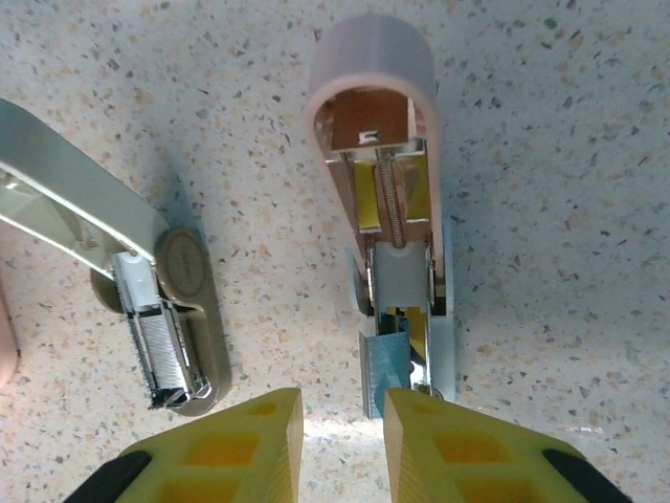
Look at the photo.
[INFO] Image-frame vertical shift to point the fingers at the pink stapler at (373,58): Up.
[INFO] Image-frame vertical shift to point the fingers at the olive stapler at (184,268): Up.
[INFO] approach-axis distance from the jaw tips to the olive stapler at (184,268): 4.7 cm.
[INFO] lateral gap from the fingertips to the pink stapler at (373,58): Right 0.4 cm.
[INFO] L/R of the olive stapler at (184,268) w.r.t. gripper: Left.
[INFO] the pink stapler at (373,58) observed depth: 5.8 cm.
